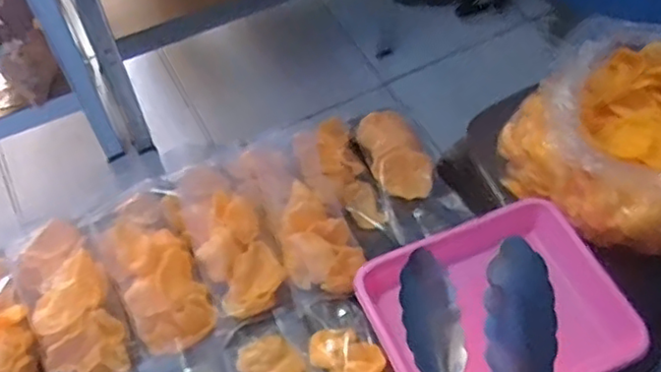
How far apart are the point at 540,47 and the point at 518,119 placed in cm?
91.0

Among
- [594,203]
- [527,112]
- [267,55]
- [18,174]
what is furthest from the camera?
[267,55]

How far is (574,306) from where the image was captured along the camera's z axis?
67.1 cm

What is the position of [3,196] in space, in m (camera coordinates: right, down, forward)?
(-0.659, 0.021, 1.294)

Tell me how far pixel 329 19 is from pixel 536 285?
127.0 cm

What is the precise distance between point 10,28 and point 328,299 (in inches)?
30.06

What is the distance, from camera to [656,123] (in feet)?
2.438

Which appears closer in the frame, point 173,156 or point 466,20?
point 173,156

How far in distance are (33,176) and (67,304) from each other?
76.0 cm

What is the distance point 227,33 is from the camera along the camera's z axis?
149.1 cm

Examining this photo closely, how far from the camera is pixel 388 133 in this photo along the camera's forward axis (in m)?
0.759

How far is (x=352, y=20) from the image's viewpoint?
1.522 meters

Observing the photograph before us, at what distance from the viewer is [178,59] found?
1452 millimetres

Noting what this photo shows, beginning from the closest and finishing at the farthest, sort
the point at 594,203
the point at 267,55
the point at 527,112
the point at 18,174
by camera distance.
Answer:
the point at 594,203 → the point at 527,112 → the point at 18,174 → the point at 267,55

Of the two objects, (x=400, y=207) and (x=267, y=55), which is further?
(x=267, y=55)

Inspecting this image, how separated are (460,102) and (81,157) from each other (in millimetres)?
847

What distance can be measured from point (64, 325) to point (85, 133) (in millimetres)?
774

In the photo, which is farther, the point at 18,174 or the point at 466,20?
the point at 466,20

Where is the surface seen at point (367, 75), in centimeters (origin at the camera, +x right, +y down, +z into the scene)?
(8.6, -26.0, 152.9)

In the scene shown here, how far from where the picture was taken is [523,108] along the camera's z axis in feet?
2.337

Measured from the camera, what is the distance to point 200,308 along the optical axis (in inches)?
25.91

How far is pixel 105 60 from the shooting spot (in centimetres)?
115.8

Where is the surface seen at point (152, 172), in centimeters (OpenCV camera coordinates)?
(-37.7, -2.8, 137.1)
